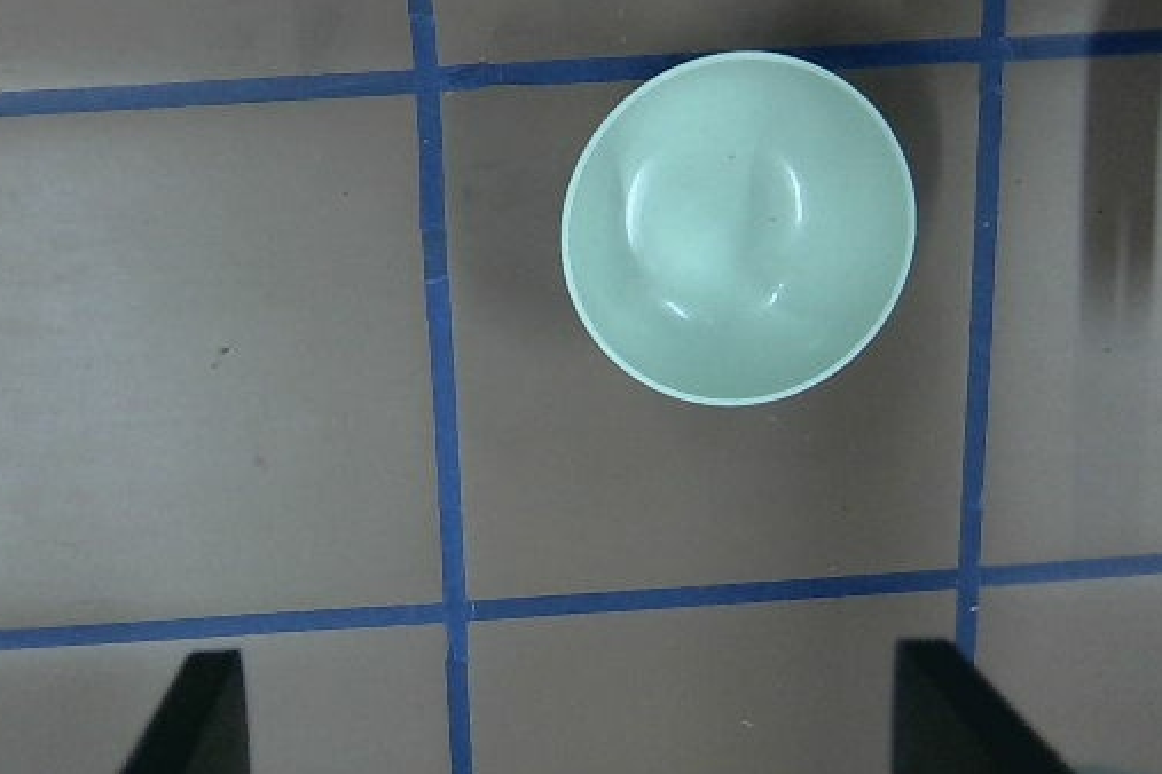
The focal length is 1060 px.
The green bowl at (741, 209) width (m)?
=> 0.134m
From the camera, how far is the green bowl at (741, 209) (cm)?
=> 45.4cm
